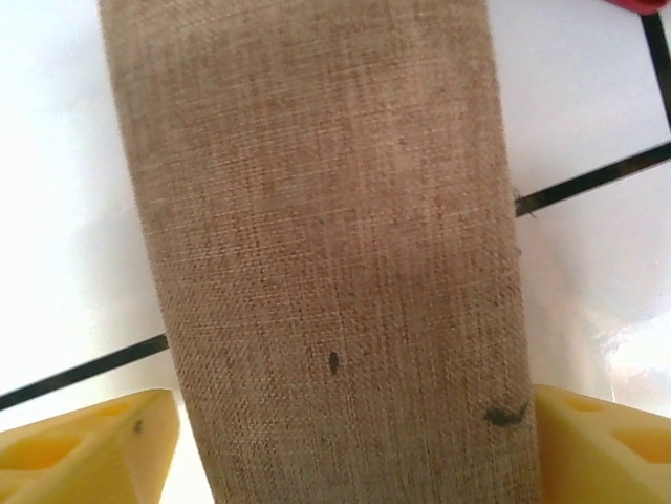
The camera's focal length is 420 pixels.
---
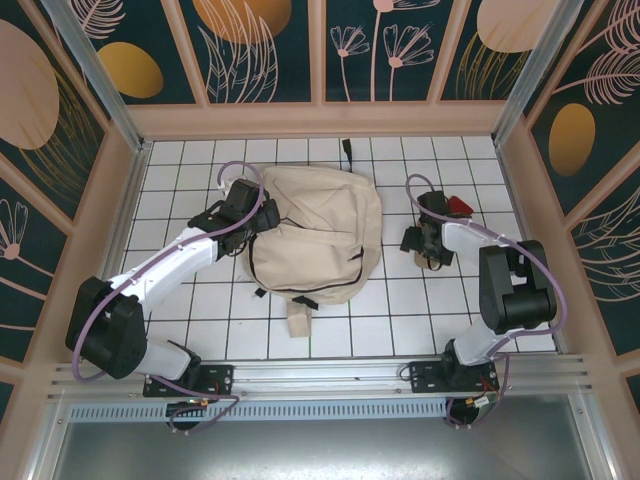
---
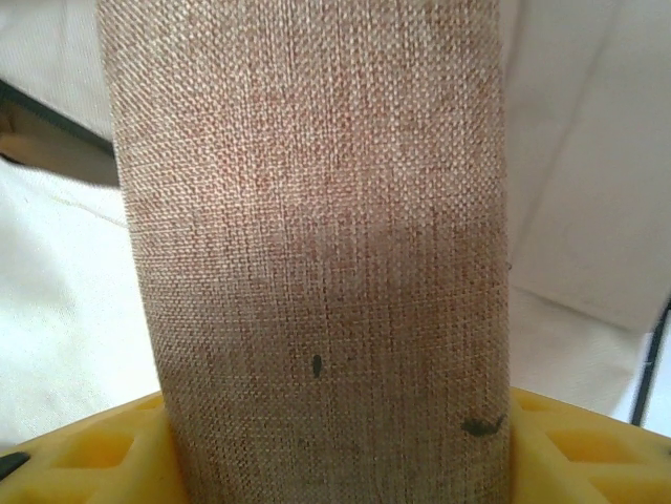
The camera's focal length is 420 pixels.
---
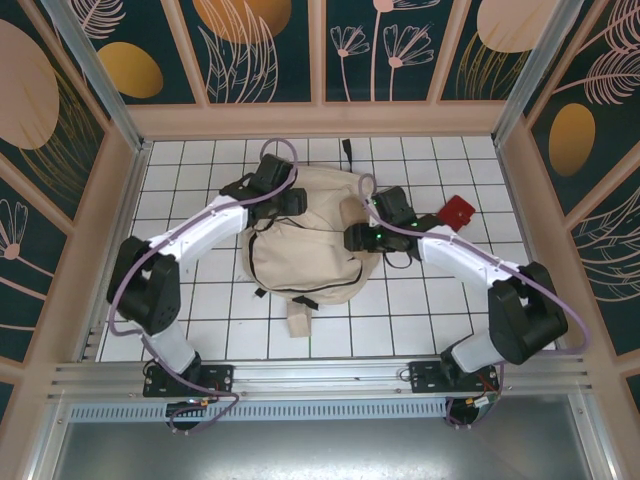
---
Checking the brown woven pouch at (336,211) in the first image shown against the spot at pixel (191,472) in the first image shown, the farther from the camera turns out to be the spot at pixel (191,472) in the first image shown.
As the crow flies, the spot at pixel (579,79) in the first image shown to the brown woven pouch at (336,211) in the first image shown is 67 millimetres.
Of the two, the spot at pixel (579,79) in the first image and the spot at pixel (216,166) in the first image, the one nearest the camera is the spot at pixel (216,166) in the first image.
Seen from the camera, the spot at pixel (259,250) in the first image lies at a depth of 65 millimetres.
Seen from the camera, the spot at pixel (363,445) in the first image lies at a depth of 69 millimetres.
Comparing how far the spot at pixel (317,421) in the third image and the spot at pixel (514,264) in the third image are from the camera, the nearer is the spot at pixel (317,421) in the third image.
